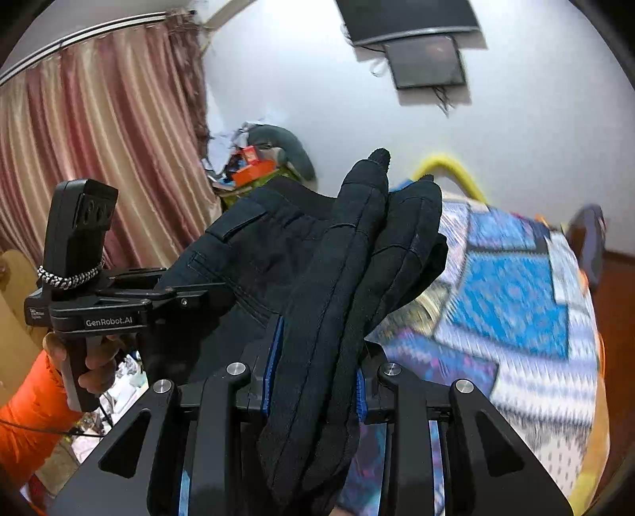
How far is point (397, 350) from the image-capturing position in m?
0.31

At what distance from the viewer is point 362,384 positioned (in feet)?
0.25

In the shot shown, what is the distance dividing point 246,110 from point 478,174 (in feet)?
5.66

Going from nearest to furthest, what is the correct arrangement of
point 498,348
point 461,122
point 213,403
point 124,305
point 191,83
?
point 213,403, point 124,305, point 498,348, point 461,122, point 191,83

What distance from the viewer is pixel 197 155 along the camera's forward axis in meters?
1.55

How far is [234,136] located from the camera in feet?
5.37

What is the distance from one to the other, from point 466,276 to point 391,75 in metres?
1.21

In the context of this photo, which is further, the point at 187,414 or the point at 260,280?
the point at 260,280

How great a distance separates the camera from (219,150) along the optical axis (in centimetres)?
169.0

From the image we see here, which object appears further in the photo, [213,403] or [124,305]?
[124,305]

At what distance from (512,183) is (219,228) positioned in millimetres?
1520

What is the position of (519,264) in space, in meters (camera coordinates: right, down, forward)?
(0.445, 0.001, 0.385)

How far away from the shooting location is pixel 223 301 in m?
0.17

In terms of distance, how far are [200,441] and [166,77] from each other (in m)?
2.18

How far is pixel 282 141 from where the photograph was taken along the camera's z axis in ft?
4.83

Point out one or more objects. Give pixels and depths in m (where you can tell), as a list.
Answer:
- pants (337,278)
- blue patterned cover (516,286): 0.352 m

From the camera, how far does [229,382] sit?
0.07m

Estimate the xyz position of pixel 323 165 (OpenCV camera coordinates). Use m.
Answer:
(0.080, -0.691, 1.626)
